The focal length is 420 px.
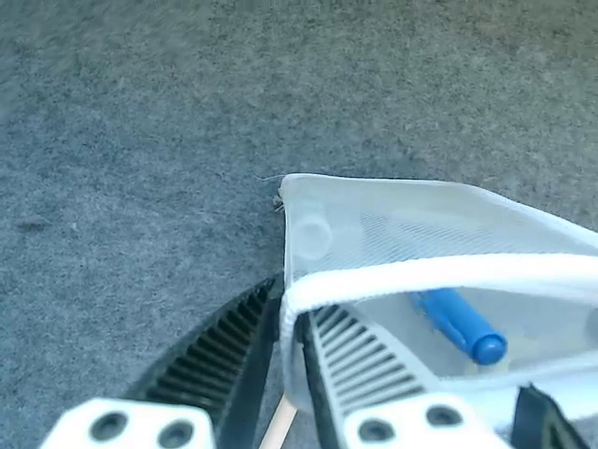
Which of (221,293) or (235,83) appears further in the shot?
(235,83)

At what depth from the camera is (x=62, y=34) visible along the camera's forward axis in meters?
0.317

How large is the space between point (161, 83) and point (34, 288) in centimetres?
16.8

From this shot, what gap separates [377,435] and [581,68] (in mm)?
354

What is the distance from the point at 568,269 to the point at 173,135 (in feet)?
0.868

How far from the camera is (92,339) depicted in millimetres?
279

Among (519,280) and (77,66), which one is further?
(77,66)

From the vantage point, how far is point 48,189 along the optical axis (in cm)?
29.6

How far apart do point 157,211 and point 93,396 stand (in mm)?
126

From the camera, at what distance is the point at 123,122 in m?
0.306

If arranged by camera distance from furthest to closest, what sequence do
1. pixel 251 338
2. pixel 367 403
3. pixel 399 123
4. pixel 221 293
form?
pixel 399 123
pixel 221 293
pixel 251 338
pixel 367 403

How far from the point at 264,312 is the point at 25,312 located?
238 mm

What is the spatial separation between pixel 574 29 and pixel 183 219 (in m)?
0.332

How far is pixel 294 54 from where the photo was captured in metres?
0.318

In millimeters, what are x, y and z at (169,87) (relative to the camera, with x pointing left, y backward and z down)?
(95, -312, -102)

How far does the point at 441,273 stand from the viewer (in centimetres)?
10.9

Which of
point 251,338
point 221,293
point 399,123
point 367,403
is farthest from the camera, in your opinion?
point 399,123

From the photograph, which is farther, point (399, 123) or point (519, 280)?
point (399, 123)

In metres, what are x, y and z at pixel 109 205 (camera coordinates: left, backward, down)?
(0.132, -0.295, -0.014)

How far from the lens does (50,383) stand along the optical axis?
0.273 meters

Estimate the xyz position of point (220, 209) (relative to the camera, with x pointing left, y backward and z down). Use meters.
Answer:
(0.055, -0.296, -0.011)

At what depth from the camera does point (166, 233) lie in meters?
0.292

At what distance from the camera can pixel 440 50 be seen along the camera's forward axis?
32.1cm
